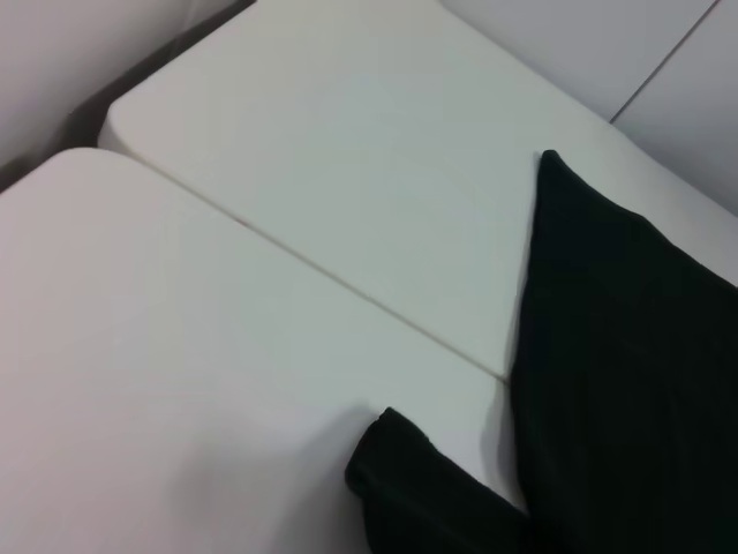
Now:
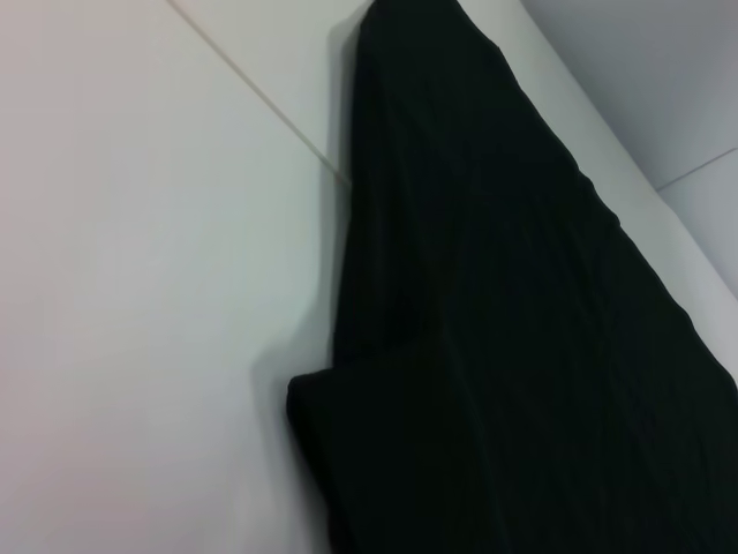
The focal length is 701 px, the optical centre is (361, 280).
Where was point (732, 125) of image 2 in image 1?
out of view
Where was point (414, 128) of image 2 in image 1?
[602, 338]
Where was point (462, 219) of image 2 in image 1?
[671, 411]
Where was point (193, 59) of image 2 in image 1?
[434, 362]
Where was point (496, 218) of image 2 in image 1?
[699, 396]
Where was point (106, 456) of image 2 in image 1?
out of view
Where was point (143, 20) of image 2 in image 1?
[396, 346]
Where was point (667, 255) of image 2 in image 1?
out of view
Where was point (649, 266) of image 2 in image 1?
out of view
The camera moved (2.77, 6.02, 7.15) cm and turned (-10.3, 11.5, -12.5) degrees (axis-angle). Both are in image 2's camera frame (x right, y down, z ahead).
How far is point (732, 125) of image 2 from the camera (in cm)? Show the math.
Match in image 1: out of view, so can't triangulate
Estimated depth ≈ 83.4 cm
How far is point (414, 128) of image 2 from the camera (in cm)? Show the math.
Match in image 1: (602, 338)
Lens distortion: small
With the camera's turn undone = (602, 338) rotated by (10.3, -11.5, 12.5) degrees = (449, 246)
Parallax in y = 246 − 128 = 118 px
Pixels from centre = 246 − 280 = -34 px
Depth = (focal length × move down − pixels from centre × move ahead) / parallax = (701 × 6.02 − (-34) × 7.15) / 118 = (4220.02 − (-243.1)) / 118 = 4463.12 / 118 = 37.8 cm
